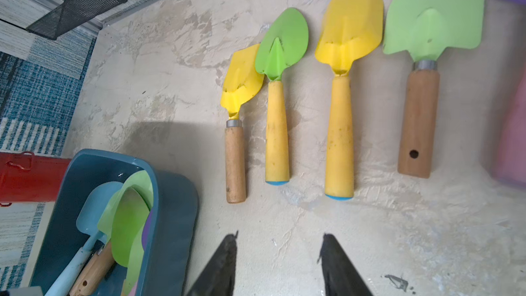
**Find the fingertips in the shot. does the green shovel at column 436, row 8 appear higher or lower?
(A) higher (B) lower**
A

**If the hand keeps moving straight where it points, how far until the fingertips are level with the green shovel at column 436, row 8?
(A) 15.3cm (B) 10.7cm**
A

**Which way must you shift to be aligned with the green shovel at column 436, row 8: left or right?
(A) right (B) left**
A

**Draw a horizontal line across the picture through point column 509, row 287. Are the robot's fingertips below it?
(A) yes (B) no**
B

